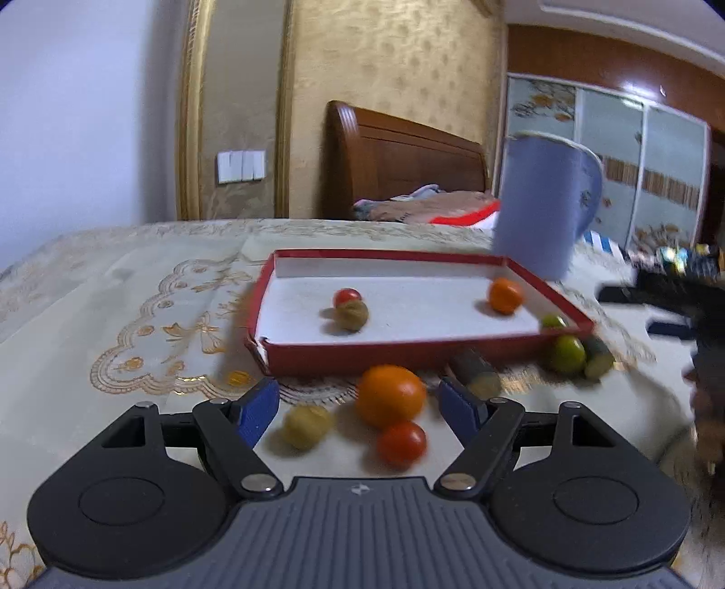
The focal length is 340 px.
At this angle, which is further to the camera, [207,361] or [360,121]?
[360,121]

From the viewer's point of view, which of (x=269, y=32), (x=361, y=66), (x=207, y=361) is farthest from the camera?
(x=361, y=66)

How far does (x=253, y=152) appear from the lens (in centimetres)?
96.0

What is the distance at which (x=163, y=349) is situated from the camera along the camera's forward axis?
0.26 m

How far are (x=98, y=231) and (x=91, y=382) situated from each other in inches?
22.29

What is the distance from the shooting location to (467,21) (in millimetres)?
1840

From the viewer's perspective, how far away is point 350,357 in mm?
236

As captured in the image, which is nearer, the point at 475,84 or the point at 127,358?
the point at 127,358

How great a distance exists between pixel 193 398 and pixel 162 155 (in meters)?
0.89

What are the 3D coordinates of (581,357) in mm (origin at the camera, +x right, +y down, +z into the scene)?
(197, 50, 251)

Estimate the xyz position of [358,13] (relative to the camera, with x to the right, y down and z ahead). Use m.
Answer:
(-0.003, -1.271, 1.097)

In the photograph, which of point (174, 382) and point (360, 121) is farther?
point (360, 121)

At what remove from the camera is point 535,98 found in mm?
2858

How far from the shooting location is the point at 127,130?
2.242 feet

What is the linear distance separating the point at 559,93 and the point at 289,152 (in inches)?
131.37

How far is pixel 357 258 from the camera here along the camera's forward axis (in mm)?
411

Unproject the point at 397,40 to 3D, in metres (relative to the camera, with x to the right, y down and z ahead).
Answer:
(0.197, -1.341, 1.360)

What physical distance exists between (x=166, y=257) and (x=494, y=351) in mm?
455

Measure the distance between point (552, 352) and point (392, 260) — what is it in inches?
8.77

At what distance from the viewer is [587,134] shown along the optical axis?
2.63m

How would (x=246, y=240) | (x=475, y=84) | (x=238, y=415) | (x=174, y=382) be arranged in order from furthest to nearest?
(x=475, y=84) → (x=246, y=240) → (x=174, y=382) → (x=238, y=415)

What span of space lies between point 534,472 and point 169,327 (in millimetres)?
315

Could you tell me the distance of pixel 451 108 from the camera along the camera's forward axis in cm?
201.2
